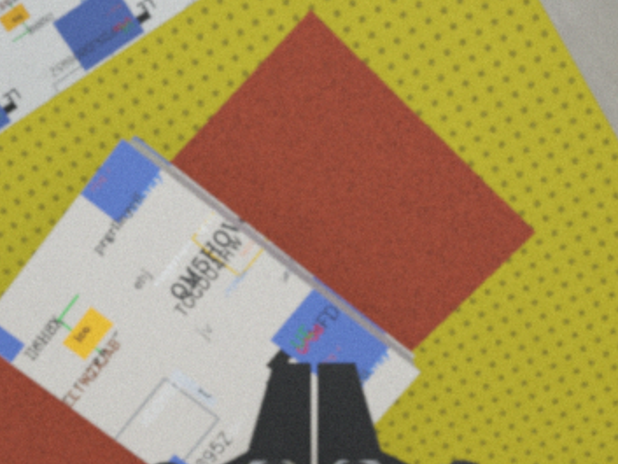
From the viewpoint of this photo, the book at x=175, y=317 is 44.3 centimetres away.
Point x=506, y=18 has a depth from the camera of 42.5 centimetres.
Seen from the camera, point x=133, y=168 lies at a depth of 42.3 centimetres.
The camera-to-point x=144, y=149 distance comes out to 44.0 centimetres.
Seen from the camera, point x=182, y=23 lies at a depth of 43.1 centimetres.
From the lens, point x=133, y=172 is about 42.4 centimetres away.
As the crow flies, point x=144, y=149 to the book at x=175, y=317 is 11.3 centimetres.
